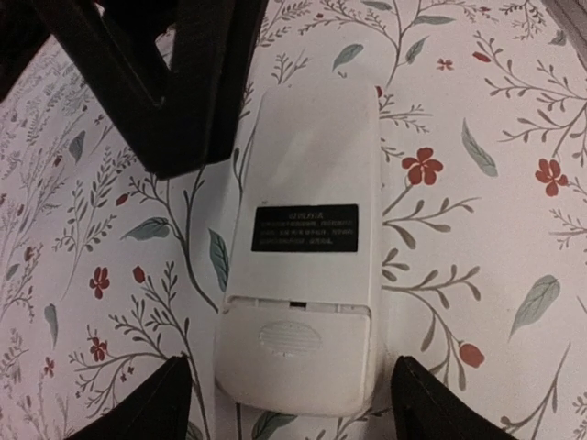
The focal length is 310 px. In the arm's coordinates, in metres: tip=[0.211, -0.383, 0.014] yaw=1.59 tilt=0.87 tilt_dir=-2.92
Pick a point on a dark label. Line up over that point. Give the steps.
Dark label: pixel (326, 228)
Going straight down, the gripper lands at: (291, 377)
Error right in the image ≈ 0.013 m
Error up in the image ≈ 0.050 m
Image right, in the arm's axes = (cos(yaw), sin(yaw)) = (cos(1.59), sin(1.59)) = (-0.019, 1.000)
Image up, in the arm's axes = (-sin(yaw), cos(yaw)) = (-1.000, -0.019)
Move = error right × image right + error up × image up = 0.013 × (-0.019, 1.000) + 0.050 × (-1.000, -0.019) = (-0.050, 0.012) m
New position = tip + move = (0.211, -0.383) + (-0.050, 0.012) = (0.161, -0.371) m
Distance to move = √((-0.050)² + 0.012²) = 0.051 m
Already lined up (within 0.02 m)? 0.051 ≥ 0.02, so no
